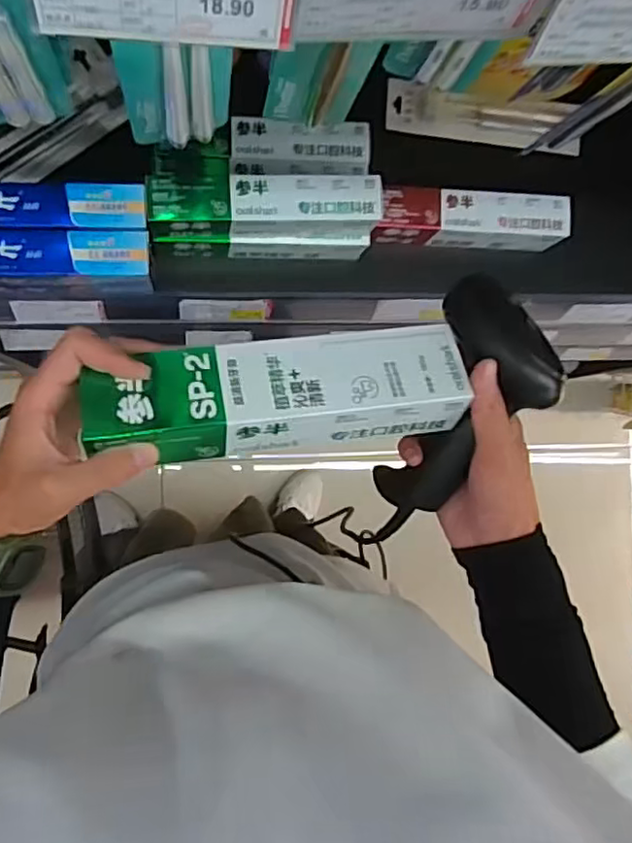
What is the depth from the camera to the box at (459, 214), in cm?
70.2
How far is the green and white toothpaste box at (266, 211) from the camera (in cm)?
62.2
